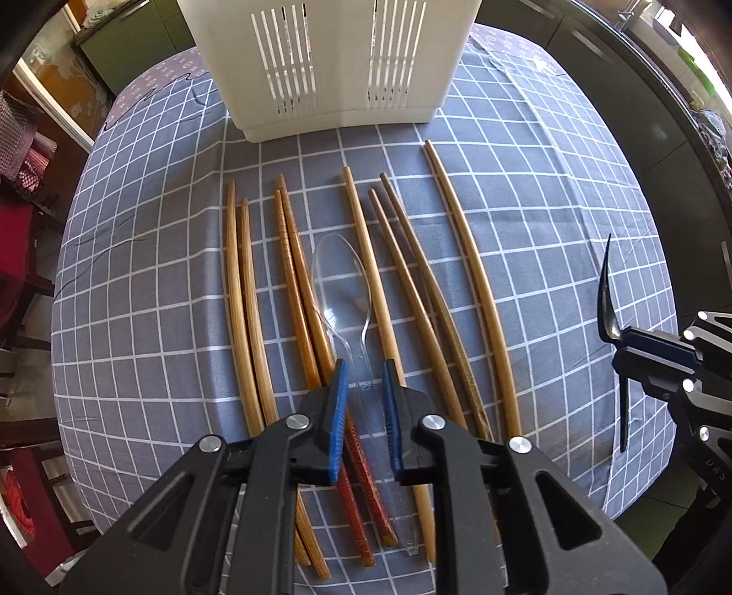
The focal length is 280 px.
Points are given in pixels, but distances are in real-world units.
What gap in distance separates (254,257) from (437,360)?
0.11m

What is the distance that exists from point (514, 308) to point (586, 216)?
0.11 meters

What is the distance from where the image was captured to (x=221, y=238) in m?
0.14

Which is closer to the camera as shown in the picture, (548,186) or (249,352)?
(249,352)

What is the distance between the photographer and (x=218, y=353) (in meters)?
0.13

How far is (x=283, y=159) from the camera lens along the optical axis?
0.16 meters

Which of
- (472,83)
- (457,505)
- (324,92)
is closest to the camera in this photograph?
(457,505)

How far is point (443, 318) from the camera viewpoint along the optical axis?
0.14 metres

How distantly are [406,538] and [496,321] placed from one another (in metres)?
0.14

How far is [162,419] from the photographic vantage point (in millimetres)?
124

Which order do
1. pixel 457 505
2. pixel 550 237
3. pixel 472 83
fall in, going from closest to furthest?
pixel 457 505 → pixel 550 237 → pixel 472 83

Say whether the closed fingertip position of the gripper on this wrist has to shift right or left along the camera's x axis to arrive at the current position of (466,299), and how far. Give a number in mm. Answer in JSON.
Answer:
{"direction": "right", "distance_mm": 55}

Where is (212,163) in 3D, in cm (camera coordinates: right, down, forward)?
(-10.3, -9.2, 15.5)

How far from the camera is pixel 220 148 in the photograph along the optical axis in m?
0.16

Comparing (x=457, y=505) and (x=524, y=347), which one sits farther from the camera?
(x=524, y=347)

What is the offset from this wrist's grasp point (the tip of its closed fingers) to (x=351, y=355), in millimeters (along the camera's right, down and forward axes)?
(-6, -7, 5)

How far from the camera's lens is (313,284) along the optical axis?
0.14m

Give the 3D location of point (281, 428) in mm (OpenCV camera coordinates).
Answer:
(-24, 37, 72)

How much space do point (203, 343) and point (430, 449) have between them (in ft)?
0.41

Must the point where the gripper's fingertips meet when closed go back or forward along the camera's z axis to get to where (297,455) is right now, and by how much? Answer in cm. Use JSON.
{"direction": "back", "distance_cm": 6.5}

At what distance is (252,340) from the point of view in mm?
134

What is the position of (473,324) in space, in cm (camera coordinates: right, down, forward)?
(5.8, 1.3, 14.1)

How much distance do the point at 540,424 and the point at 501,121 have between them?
0.718ft

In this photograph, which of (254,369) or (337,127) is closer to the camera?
(254,369)

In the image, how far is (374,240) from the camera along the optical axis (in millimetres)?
147

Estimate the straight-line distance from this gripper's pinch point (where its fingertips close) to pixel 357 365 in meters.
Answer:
0.006

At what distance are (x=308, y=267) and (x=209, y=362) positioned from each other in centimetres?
7.5
